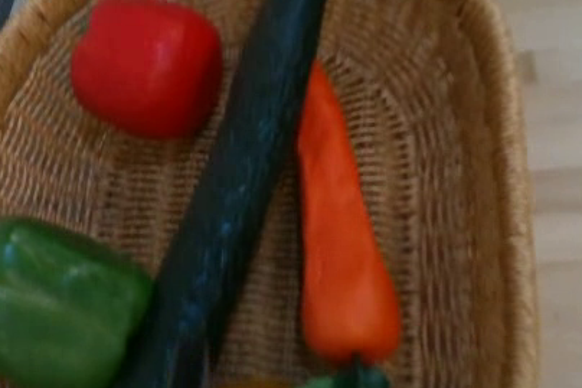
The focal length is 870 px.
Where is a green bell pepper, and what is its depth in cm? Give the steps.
Position in the image: (43, 306)
Edges: (9, 378), (75, 234)
Size in pixels = sqrt((75 - 9)**2 + (378 - 234)**2) = 158 px
True size ~ 6.7 cm
Distance from the camera = focal length * true size / size in pixels = 870 * 6.7 / 158 = 36.9 cm
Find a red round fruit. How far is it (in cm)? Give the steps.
Position in the image: (147, 65)
Edges: (72, 54), (220, 79)
Size in pixels = sqrt((220 - 72)**2 + (79 - 54)**2) = 150 px
True size ~ 7.6 cm
Distance from the camera = focal length * true size / size in pixels = 870 * 7.6 / 150 = 44.1 cm
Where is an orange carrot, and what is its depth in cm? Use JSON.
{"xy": [342, 247], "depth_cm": 38.3}
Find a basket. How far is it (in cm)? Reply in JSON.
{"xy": [507, 168], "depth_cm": 34.2}
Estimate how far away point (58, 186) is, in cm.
46.6
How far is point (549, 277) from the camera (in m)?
0.397
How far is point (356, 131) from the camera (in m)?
0.445
